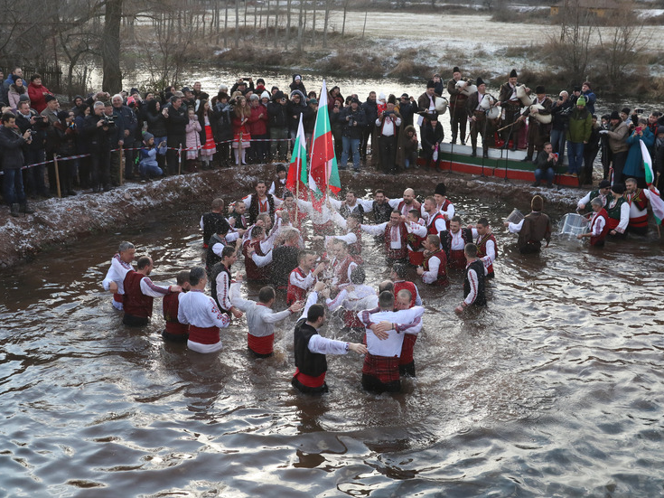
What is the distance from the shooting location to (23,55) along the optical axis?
78.3ft

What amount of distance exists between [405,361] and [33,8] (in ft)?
69.2

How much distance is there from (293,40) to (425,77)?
14.4m

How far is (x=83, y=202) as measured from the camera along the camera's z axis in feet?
50.7

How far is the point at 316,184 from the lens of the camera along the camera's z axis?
13.1m

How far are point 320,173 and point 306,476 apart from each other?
6.68 m

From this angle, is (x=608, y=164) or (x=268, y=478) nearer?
(x=268, y=478)

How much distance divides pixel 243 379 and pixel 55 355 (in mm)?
2671

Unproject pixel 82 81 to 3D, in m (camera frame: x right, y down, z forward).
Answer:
(-9.45, -6.34, 27.05)

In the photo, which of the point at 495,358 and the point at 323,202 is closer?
the point at 495,358

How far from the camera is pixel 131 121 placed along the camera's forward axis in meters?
16.5

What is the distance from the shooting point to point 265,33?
2221 inches

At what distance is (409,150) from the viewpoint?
1940 centimetres

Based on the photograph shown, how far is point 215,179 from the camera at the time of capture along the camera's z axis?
18.8 meters

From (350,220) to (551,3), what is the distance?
62.1 metres

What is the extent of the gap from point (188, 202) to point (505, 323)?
9596 mm

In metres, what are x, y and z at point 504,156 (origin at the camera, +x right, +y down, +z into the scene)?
(4.77, -2.54, 19.26)

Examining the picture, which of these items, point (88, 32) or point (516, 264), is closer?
point (516, 264)

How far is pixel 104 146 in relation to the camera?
15639 mm

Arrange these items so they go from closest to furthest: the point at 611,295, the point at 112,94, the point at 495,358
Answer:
the point at 495,358 < the point at 611,295 < the point at 112,94

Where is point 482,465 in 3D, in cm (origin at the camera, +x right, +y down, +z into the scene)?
(162, 232, 749)

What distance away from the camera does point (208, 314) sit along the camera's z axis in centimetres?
938

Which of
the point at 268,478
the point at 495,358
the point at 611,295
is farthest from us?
the point at 611,295
